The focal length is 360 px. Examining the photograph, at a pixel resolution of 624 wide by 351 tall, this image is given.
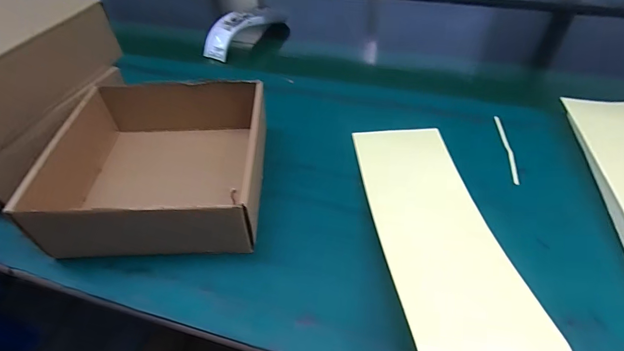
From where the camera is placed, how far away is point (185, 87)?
41.9cm

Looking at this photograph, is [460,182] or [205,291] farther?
[460,182]

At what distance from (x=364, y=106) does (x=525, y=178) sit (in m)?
0.21

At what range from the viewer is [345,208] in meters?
0.37

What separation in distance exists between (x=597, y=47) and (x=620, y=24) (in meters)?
0.08

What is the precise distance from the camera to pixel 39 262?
1.093 ft

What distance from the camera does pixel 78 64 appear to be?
1.327 feet

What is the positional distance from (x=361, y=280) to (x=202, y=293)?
0.14 metres

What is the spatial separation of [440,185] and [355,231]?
0.11m

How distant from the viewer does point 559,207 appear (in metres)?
0.37

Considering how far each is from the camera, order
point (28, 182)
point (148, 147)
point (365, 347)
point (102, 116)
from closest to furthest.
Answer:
point (365, 347)
point (28, 182)
point (102, 116)
point (148, 147)

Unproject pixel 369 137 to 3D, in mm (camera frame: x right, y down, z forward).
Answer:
(73, -48, 451)

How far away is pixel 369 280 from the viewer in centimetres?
32.3

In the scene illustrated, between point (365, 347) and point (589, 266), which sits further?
point (589, 266)

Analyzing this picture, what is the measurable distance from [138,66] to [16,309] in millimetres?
655

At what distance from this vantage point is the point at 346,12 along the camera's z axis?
161.3 cm

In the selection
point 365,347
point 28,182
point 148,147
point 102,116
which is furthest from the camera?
point 148,147

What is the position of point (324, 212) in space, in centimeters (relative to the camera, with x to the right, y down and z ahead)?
(1.4, 3.8, 37.4)

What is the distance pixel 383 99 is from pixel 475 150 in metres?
0.14

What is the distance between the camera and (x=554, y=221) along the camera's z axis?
1.157 ft

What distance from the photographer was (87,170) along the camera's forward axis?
395mm

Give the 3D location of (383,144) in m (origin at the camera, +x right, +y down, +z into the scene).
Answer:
(0.088, -0.037, 0.441)

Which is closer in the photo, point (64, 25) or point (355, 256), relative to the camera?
point (355, 256)
